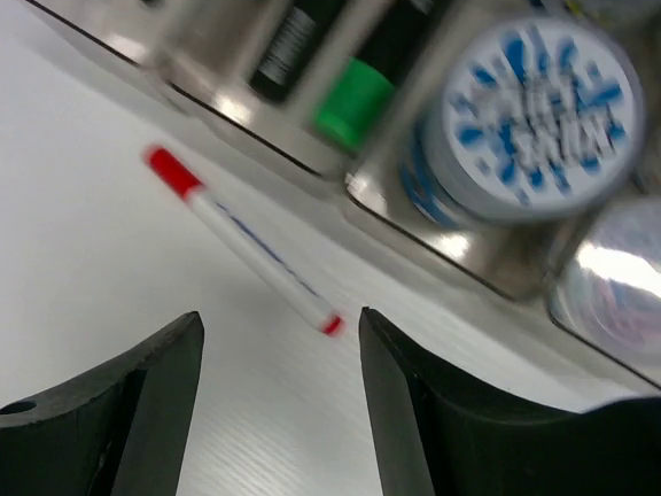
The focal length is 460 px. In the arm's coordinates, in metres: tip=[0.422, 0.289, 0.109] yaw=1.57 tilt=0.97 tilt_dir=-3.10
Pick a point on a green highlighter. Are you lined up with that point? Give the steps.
Green highlighter: pixel (360, 94)
Where the gripper would land, going straight down: (295, 315)
Error right in the picture ~ 0.032 m
Error up in the picture ~ 0.096 m
Picture right, in the arm's axes = (cos(yaw), sin(yaw)) = (cos(1.57), sin(1.57)) = (0.001, 1.000)
Picture up, in the arm's axes = (-sin(yaw), cos(yaw)) = (-1.000, 0.001)
Move = error right * picture right + error up * picture up = 0.032 * (0.001, 1.000) + 0.096 * (-1.000, 0.001) = (-0.096, 0.032) m
Goal = tip + move = (0.422, 0.289) + (-0.096, 0.032) = (0.326, 0.321) m
Distance to move = sqrt((-0.096)**2 + 0.032**2) = 0.101 m
Lined up (within 0.02 m)? 0.101 >= 0.02, so no
